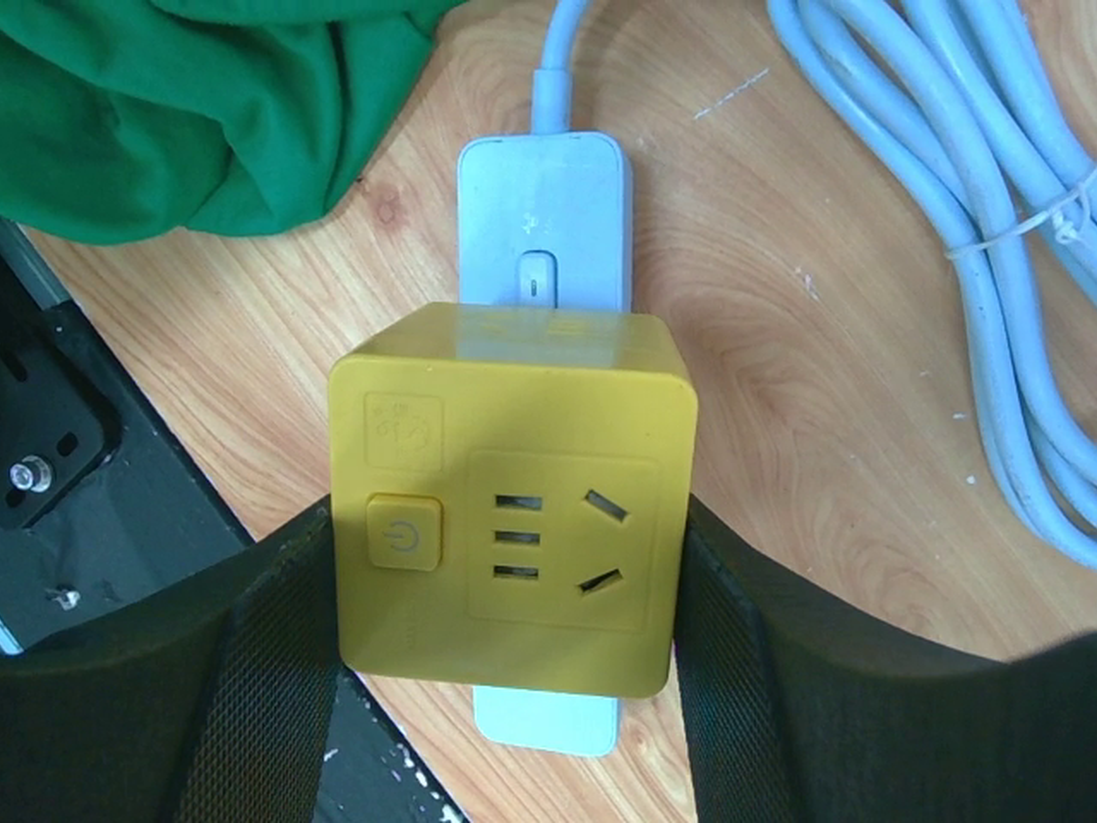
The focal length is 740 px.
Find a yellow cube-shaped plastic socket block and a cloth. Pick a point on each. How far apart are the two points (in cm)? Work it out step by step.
Yellow cube-shaped plastic socket block: at (515, 410), depth: about 11.4 cm
Cloth: at (112, 120), depth: about 20.8 cm
Gap across the image: about 14.4 cm
Depth gap = 20.8 - 11.4 = 9.4 cm
Total distance = sqrt(gap across the image^2 + depth gap^2) = sqrt(14.4^2 + 9.4^2) = 17.2 cm
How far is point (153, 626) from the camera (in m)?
0.080
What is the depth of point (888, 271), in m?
0.194
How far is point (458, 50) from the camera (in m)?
0.210
